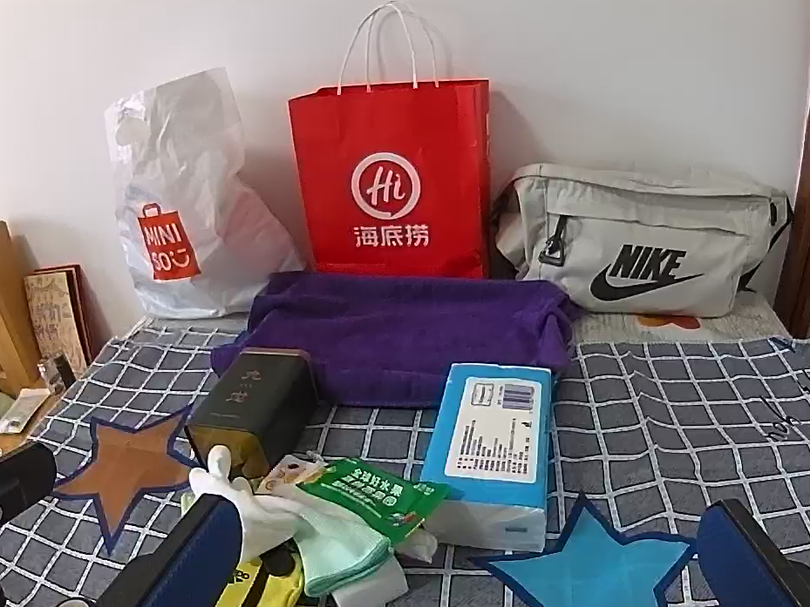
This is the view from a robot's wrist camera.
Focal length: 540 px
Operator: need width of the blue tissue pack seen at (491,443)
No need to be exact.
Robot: 0.09m
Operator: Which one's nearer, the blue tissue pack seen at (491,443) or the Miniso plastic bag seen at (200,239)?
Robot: the blue tissue pack
